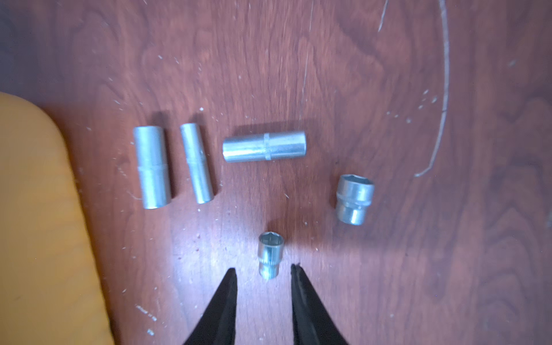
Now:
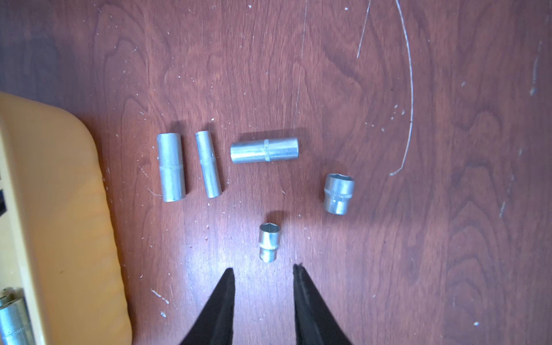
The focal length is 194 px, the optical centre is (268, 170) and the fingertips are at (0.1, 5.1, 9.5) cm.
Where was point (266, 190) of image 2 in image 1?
[266, 194]
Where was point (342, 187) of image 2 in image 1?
[359, 193]
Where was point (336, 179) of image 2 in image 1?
[351, 183]
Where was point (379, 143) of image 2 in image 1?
[404, 137]
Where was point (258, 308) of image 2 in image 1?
[257, 327]
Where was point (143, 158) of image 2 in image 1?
[121, 156]
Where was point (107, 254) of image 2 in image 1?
[83, 268]
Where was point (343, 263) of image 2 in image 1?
[357, 278]
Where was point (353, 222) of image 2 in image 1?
[369, 232]
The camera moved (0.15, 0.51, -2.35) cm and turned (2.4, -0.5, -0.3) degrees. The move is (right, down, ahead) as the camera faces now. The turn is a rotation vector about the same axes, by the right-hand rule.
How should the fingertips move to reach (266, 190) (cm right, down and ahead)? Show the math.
Same point in image 1: (266, 194)
Lens distortion: small
Corrected for the turn = (266, 194) rotated by (-2.4, 0.5, 0.3) degrees = (268, 202)
Shift in y = 202 - 190 = 12 px
Pixels from centre = 202 - 170 = 32 px
Depth = (focal length · move down - pixels from centre · move ahead) / shift = (194 · 0.51 - 32 · (-2.35)) / 12 = (98.94 - (-75.2)) / 12 = 174.14 / 12 = 14.5 cm
Right of the camera = (x - centre x) · depth / focal length = (266 - 268) · 14.5 / 194 = -0.1 cm
Down from the camera = (y - centre y) · depth / focal length = (190 - 170) · 14.5 / 194 = 1.5 cm
From the fingertips = (right, down, depth) - fingertips = (-0.1, 1.5, 14.5) - (0.1, 5.1, 9.5) = (-0.2, -3.6, 5.0) cm
Between the fingers? no
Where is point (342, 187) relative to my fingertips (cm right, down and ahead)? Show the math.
Same point in image 1: (359, 193)
Lens distortion: small
Corrected for the turn = (359, 193) rotated by (-2.4, 0.5, 0.3) degrees = (361, 202)
Shift in x = 361 - 342 = 19 px
Pixels from centre = 361 - 268 = 93 px
Depth = (focal length · move right - pixels from centre · move ahead) / shift = (194 · 0.15 - 93 · (-2.35)) / 19 = (29.1 - (-218.55)) / 19 = 247.65 / 19 = 13.0 cm
Right of the camera = (x - centre x) · depth / focal length = (342 - 268) · 13.0 / 194 = 5.0 cm
Down from the camera = (y - centre y) · depth / focal length = (187 - 170) · 13.0 / 194 = 1.1 cm
From the fingertips = (right, down, depth) - fingertips = (5.0, 1.1, 13.0) - (0.1, 5.1, 9.5) = (4.9, -4.0, 3.5) cm
Between the fingers? no
